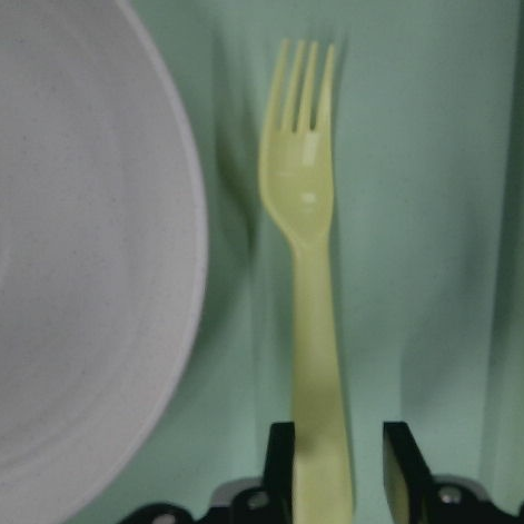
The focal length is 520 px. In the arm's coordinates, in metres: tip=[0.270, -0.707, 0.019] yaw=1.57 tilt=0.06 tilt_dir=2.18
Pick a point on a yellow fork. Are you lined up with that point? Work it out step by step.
Yellow fork: pixel (304, 199)
Where the gripper would land: (338, 454)
Offset right in the picture ≈ -0.009 m
Offset up in the picture ≈ 0.079 m
Picture right, in the arm's axes = (cos(yaw), sin(yaw)) = (cos(1.57), sin(1.57)) = (0.001, 1.000)
Picture up, in the arm's axes = (-sin(yaw), cos(yaw)) = (-1.000, 0.001)
Move = offset right × picture right + offset up × picture up = -0.009 × (0.001, 1.000) + 0.079 × (-1.000, 0.001) = (-0.079, -0.009) m
Goal = tip + move = (0.270, -0.707) + (-0.079, -0.009) = (0.191, -0.716) m
Distance to move = √((-0.079)² + (-0.009)²) = 0.080 m
Lined up (within 0.02 m)? 0.080 ≥ 0.02, so no
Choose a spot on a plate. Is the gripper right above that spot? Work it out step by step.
Plate: pixel (43, 279)
Where the gripper would land: (338, 454)
Offset right in the picture ≈ -0.089 m
Offset up in the picture ≈ 0.056 m
Picture right, in the arm's axes = (cos(yaw), sin(yaw)) = (cos(1.57), sin(1.57)) = (0.001, 1.000)
Picture up, in the arm's axes = (-sin(yaw), cos(yaw)) = (-1.000, 0.001)
Move = offset right × picture right + offset up × picture up = -0.089 × (0.001, 1.000) + 0.056 × (-1.000, 0.001) = (-0.056, -0.089) m
Goal = tip + move = (0.270, -0.707) + (-0.056, -0.089) = (0.214, -0.796) m
Distance to move = √((-0.056)² + (-0.089)²) = 0.105 m
Lined up (within 0.02 m)? 0.105 ≥ 0.02, so no
